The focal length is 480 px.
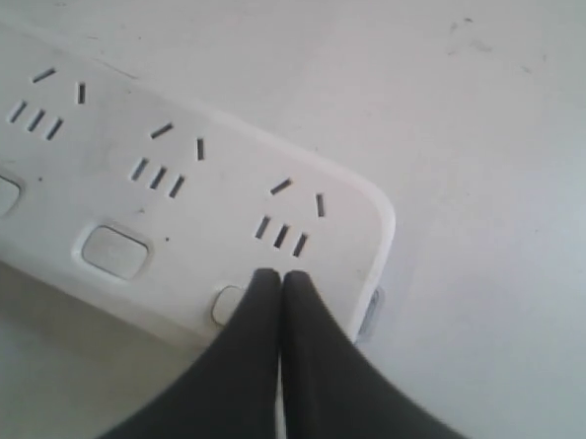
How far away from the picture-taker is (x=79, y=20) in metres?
0.198

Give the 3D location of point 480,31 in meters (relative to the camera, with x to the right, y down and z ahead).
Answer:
(0.080, -0.080, 0.205)

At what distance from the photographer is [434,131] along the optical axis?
190mm

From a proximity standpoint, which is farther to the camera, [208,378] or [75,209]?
[75,209]

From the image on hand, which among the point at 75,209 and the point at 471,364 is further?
the point at 471,364

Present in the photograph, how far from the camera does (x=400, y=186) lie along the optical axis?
0.597 ft

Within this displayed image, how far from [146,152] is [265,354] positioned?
0.072 meters

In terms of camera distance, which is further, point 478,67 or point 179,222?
point 478,67

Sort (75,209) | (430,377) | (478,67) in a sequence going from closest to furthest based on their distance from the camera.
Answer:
(75,209)
(430,377)
(478,67)

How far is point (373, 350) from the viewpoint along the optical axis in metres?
0.164

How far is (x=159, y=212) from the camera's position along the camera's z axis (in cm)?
13.2

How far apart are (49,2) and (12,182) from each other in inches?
4.25

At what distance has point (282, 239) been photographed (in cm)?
13.4

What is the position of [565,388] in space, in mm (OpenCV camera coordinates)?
(89, 55, 164)

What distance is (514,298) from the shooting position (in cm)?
17.2

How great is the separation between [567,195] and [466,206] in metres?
0.039

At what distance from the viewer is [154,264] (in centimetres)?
12.9

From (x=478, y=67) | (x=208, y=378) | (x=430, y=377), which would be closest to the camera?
(x=208, y=378)

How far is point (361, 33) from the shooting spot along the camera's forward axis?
0.662 ft

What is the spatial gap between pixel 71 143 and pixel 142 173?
2.2 centimetres

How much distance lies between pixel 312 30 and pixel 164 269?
0.125 metres

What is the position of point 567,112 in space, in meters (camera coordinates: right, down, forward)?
(0.110, -0.043, 0.195)

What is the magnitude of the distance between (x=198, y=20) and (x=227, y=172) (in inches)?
3.78
